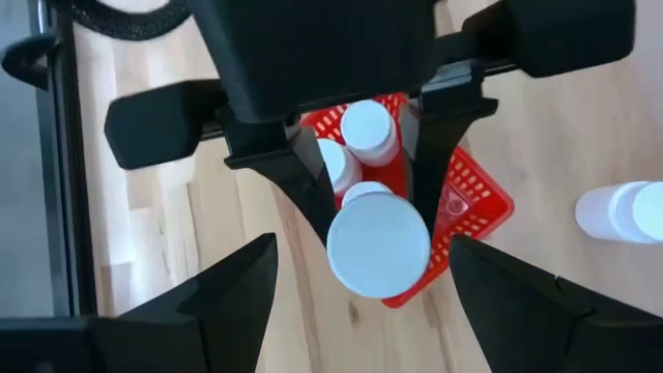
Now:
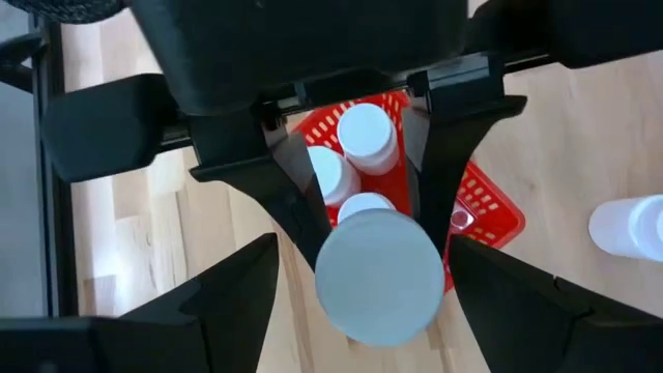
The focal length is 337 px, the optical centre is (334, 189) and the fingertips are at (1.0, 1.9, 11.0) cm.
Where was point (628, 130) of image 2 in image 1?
[612, 123]
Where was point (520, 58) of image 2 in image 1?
[495, 66]
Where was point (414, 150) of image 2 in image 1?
[410, 143]
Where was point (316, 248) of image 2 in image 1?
[326, 224]
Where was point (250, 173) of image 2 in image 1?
[272, 163]
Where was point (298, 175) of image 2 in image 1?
[312, 164]
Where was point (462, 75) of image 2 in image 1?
[449, 80]
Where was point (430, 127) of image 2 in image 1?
[420, 126]
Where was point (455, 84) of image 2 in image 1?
[442, 88]
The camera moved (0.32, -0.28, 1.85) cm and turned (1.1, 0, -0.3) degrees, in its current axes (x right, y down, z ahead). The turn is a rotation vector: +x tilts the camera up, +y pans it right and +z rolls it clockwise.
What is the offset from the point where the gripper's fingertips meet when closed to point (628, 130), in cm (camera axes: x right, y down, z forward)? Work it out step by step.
Same point in image 1: (612, 123)
Lens distortion: small
Without the rotation = (612, 123) rotated by (-1.1, 0, 0.3) degrees = (611, 131)
Disparity in x = 611 − 628 = -17 px
Pixels from centre = 611 − 334 = 277 px
Depth = (focal length × move right − pixels from centre × move ahead) ÷ disparity = (337 × 0.32 − 277 × 1.85) ÷ (-17) = (107.84 − 512.45) ÷ (-17) = -404.61 ÷ (-17) = 23.8 cm
Right of the camera ≈ 21.1 cm
Down from the camera ≈ -4.3 cm
From the fingertips = (right, down, depth) − fingertips = (21.1, -4.3, 23.8) − (1.0, 1.9, 11.0) = (20.1, -6.2, 12.8) cm
Would closing now pinch that exact spot? no
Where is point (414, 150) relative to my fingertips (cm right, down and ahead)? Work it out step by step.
Same point in image 1: (410, 143)
Lens distortion: small
Without the rotation = (410, 143) rotated by (-1.1, 0, 0.3) degrees = (410, 150)
Disparity in x = 410 − 414 = -4 px, too small to triangulate
Depth by eye ≈ 11.9 cm
Right of the camera = (x − centre x) × depth ÷ focal length = (414 − 334) × 11.9 ÷ 337 = 2.8 cm
Down from the camera = (y − centre y) × depth ÷ focal length = (150 − 189) × 11.9 ÷ 337 = -1.4 cm
From the fingertips = (right, down, depth) − fingertips = (2.8, -1.4, 11.9) − (1.0, 1.9, 11.0) = (1.8, -3.3, 0.9) cm
Would closing now pinch that exact spot? no
